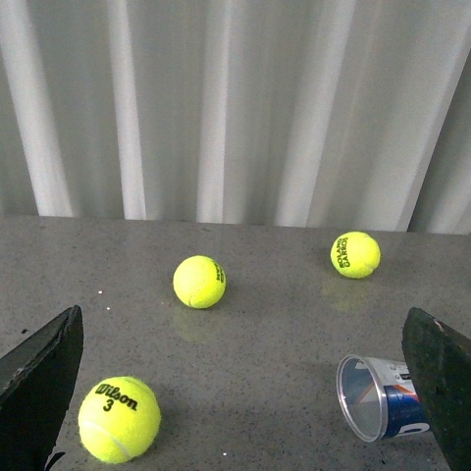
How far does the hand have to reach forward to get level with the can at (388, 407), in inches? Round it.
Close to 5 inches.
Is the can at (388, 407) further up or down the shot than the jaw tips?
The can at (388, 407) is further down in the shot.
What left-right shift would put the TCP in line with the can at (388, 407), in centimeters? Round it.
From here, 14 centimeters to the right.
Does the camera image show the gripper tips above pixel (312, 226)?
No.
